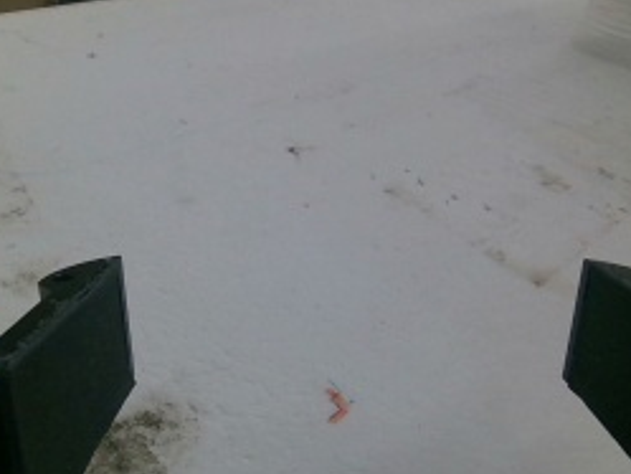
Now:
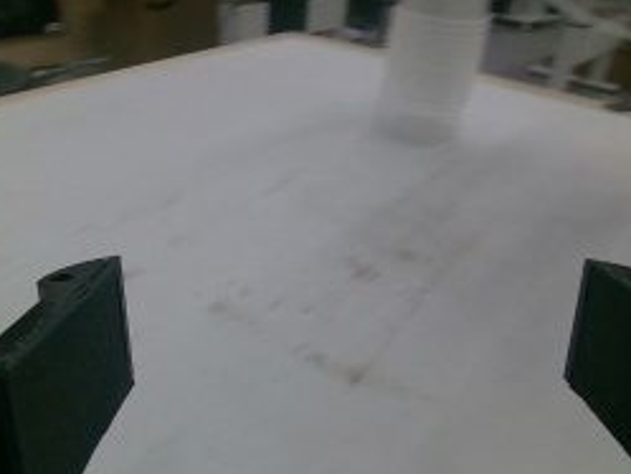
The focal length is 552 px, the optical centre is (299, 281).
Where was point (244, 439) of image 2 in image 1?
[413, 315]
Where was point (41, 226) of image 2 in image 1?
[221, 96]
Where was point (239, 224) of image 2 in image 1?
[418, 119]
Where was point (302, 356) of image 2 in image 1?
[480, 250]
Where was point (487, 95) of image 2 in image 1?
out of view
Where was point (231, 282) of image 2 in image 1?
[407, 170]
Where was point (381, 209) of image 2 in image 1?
[577, 124]
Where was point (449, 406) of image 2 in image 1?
out of view
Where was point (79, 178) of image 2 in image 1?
[258, 59]
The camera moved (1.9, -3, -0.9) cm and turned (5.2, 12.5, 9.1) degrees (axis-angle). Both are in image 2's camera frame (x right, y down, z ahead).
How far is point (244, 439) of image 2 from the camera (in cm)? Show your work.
In image 1: (413, 315)
Lens distortion: small
Corrected for the turn = (413, 315) rotated by (-5.2, -12.5, -9.1) degrees = (300, 356)
Shift in y = 356 − 439 = -83 px
Pixels from centre = 356 − 281 = 75 px
Depth = (focal length × move down − pixels from centre × move ahead) / shift = (552 × (-3) − 75 × (-0.9)) / (-83) = (-1656 − (-67.5)) / (-83) = -1588.5 / (-83) = 19.1 cm
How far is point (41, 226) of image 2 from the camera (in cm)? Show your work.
In image 1: (221, 96)
Lens distortion: small
Corrected for the turn = (221, 96) rotated by (-5.2, -12.5, -9.1) degrees = (70, 165)
Shift in y = 165 − 226 = -61 px
Pixels from centre = 165 − 281 = -116 px
Depth = (focal length × move down − pixels from centre × move ahead) / shift = (552 × (-3) − (-116) × (-0.9)) / (-61) = (-1656 − 104.4) / (-61) = -1760.4 / (-61) = 28.9 cm
